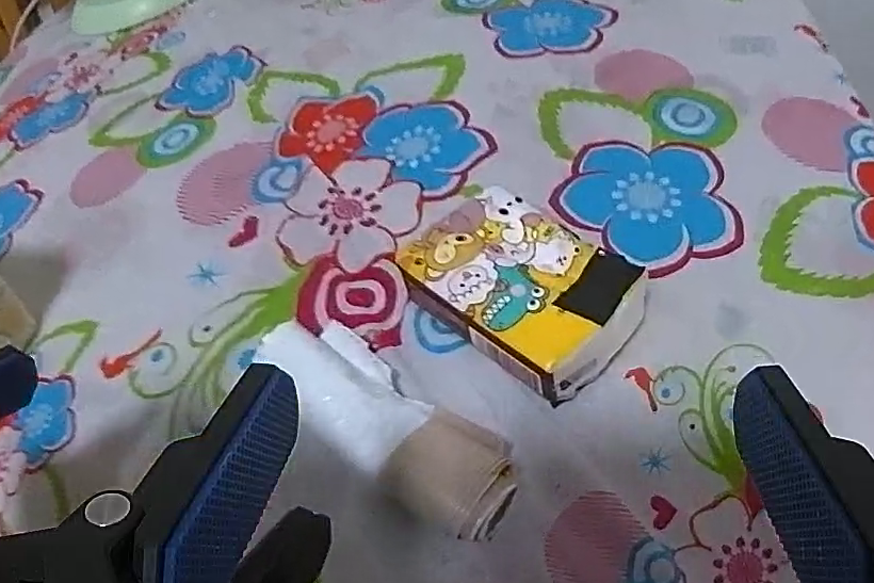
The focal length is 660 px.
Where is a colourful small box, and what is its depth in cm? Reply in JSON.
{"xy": [528, 289], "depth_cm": 20.9}
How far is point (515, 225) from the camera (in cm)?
23.5
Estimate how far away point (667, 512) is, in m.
0.174
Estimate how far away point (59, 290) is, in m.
0.257
